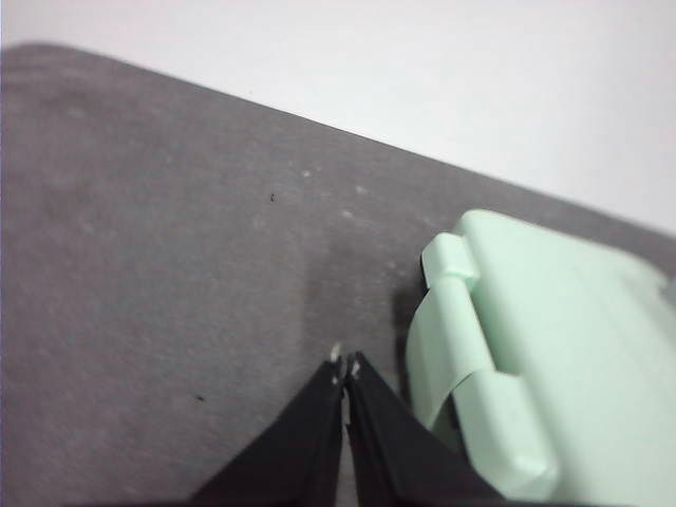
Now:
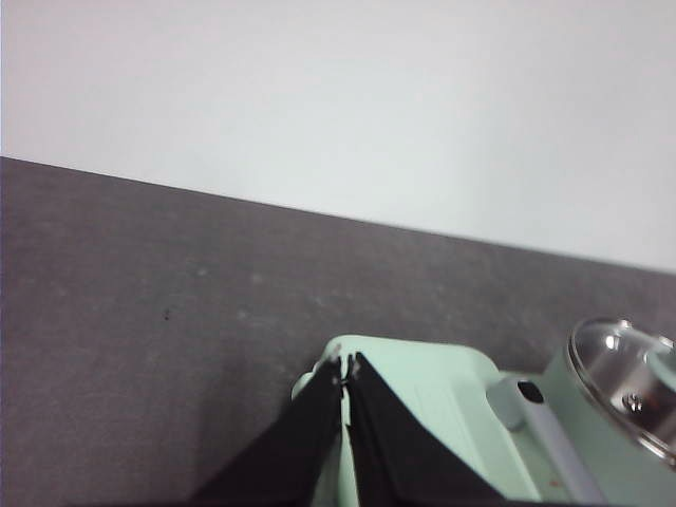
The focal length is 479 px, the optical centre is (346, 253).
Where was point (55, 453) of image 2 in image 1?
[154, 278]
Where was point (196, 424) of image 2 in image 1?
[303, 288]
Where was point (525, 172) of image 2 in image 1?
[658, 131]
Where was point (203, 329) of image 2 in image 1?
[308, 216]
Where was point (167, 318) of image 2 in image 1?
[272, 200]
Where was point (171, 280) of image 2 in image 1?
[276, 173]
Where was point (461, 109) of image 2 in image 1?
[595, 46]
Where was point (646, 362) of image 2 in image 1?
out of view
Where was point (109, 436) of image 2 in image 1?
[212, 277]
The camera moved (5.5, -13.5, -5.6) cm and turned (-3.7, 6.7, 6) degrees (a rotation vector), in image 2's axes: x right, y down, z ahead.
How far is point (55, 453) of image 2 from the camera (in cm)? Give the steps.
Same point in image 1: (154, 278)
Lens distortion: small
Corrected for the turn = (154, 278) rotated by (3.7, -6.7, -6) degrees = (89, 272)
Shift in y = 272 - 453 = -181 px
Pixels from centre = 272 - 253 = 19 px
Depth = (focal length × move down - pixels from centre × move ahead) / shift = (479 × (-13.5) - 19 × (-5.6)) / (-181) = (-6466.5 - (-106.4)) / (-181) = -6360.1 / (-181) = 35.1 cm
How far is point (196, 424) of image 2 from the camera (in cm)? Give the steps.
Same point in image 1: (303, 288)
Lens distortion: small
Corrected for the turn = (303, 288) rotated by (3.7, -6.7, -6) degrees = (248, 265)
Shift in y = 265 - 424 = -159 px
Pixels from centre = 265 - 253 = 12 px
Depth = (focal length × move down - pixels from centre × move ahead) / shift = (479 × (-13.5) - 12 × (-5.6)) / (-159) = (-6466.5 - (-67.2)) / (-159) = -6399.3 / (-159) = 40.2 cm
